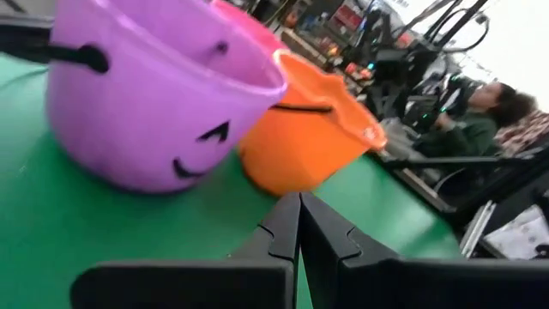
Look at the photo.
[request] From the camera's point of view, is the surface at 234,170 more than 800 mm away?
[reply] nope
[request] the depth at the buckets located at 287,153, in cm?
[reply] Somewhere near 30.0 cm.
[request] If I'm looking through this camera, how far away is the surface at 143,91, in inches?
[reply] I'd say 6.2 in.
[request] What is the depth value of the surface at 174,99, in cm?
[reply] Depth: 16.2 cm.
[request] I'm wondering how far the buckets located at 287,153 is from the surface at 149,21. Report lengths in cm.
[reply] Just about 18.9 cm.
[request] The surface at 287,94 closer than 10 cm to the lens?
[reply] nope
